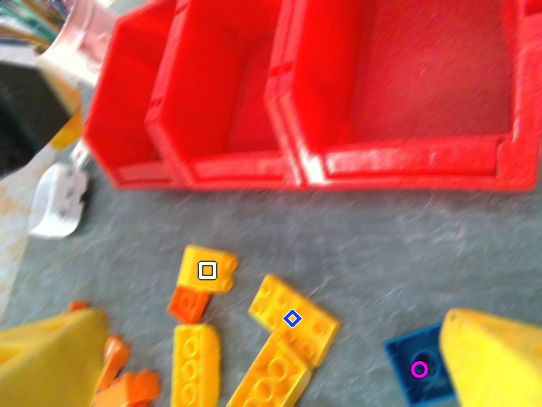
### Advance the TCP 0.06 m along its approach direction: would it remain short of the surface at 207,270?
yep

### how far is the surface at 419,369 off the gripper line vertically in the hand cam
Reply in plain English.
Looks like 0.077 m down.

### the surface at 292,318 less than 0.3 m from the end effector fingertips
yep

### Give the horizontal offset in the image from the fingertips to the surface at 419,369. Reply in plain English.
0.073 m to the right.

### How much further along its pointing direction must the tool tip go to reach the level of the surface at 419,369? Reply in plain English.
0.044 m in the pointing direction.

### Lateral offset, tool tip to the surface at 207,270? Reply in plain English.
About 0.053 m to the left, I think.

